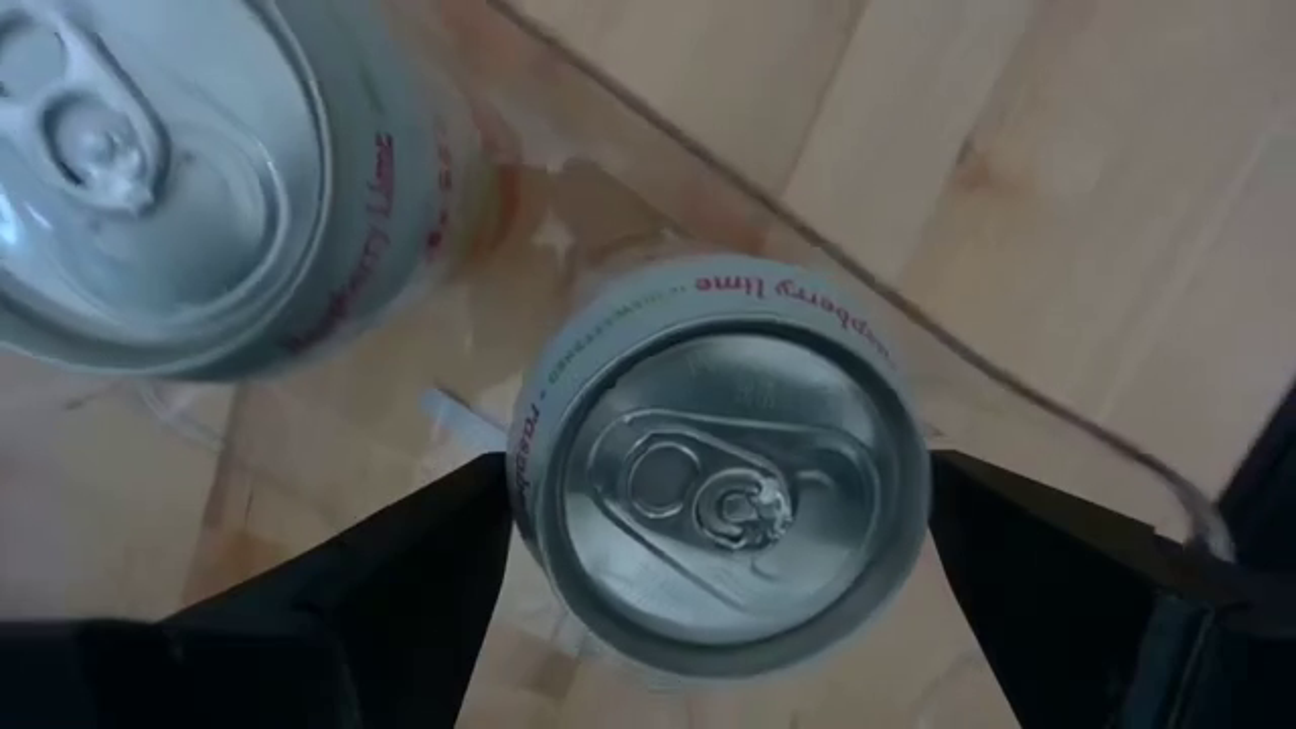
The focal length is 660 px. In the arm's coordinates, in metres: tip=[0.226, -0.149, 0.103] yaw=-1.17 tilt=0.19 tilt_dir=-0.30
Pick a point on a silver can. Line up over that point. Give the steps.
Silver can: pixel (721, 482)
Spot straight below the gripper: (713, 484)
Offset right in the image ≈ -0.003 m
Offset up in the image ≈ 0.007 m
Image right, in the arm's axes = (cos(yaw), sin(yaw)) = (cos(-1.17), sin(-1.17)) = (0.390, -0.921)
Image up, in the arm's axes = (-sin(yaw), cos(yaw)) = (0.921, 0.390)
Move = offset right * image right + offset up * image up = -0.003 * (0.390, -0.921) + 0.007 * (0.921, 0.390) = (0.005, 0.005) m
New position = tip + move = (0.226, -0.149) + (0.005, 0.005) = (0.231, -0.144) m
Length of the move = sqrt(0.005^2 + 0.005^2) = 0.007 m
Lined up before moving (within 0.02 m)? 0.007 < 0.02, so yes
